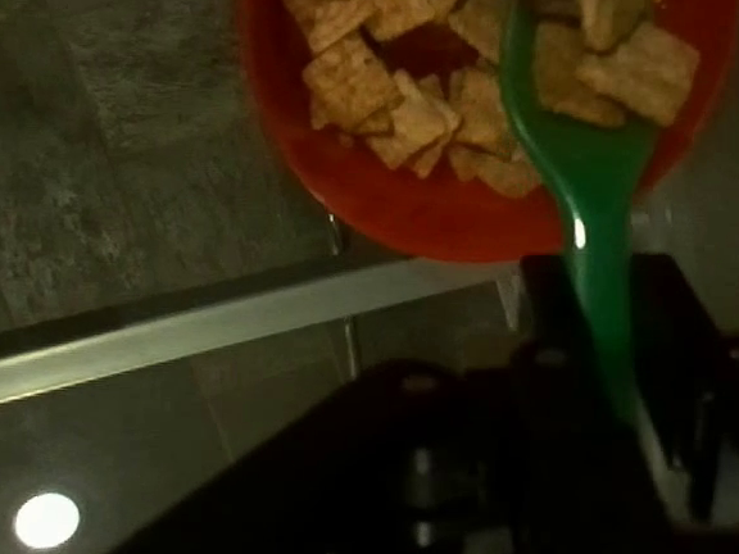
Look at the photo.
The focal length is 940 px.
### how far is the spot at <91, 77> from the green spoon at <592, 186> in real life
Answer in centimetres. Format: JSON
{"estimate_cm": 90.2}

### Depth reading at the green spoon at <592, 186> (centimetres)? Format: JSON
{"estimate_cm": 16.7}

### Of the spot at <91, 77> and the spot at <320, 26>, which one is farther from the camera? Format: JSON
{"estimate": "spot at <91, 77>"}

### How far does the spot at <103, 186> lie from the point of view of this shot (centimetres)? Format: JSON
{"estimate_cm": 104.4}

### I want the one farther from the camera, the spot at <157, 182> or the spot at <435, 37>. Format: JSON
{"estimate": "spot at <157, 182>"}

